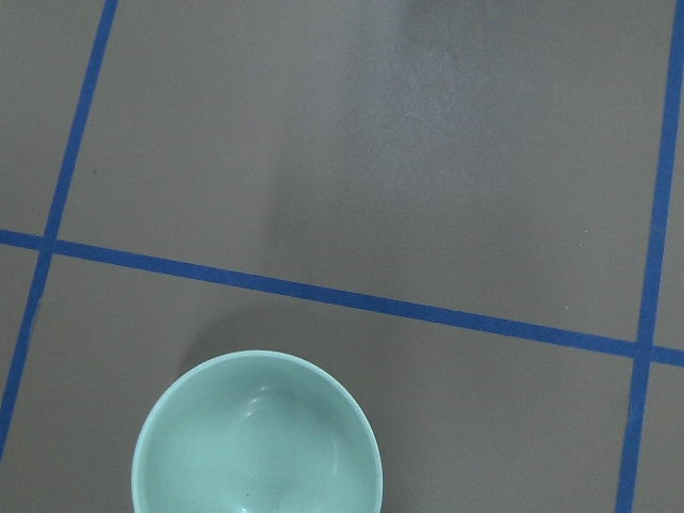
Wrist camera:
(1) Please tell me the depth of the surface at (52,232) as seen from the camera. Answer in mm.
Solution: 343 mm
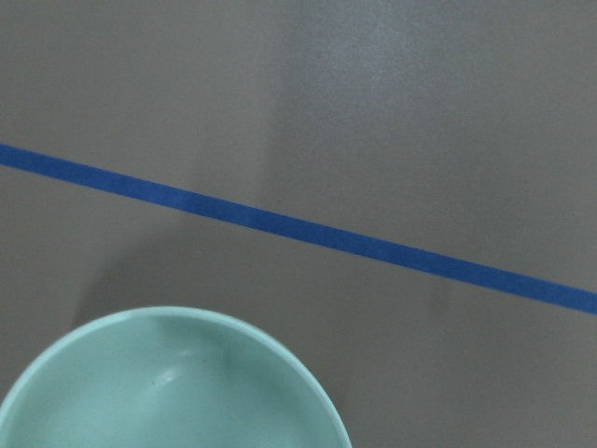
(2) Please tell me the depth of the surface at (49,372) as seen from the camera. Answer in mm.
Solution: 158 mm
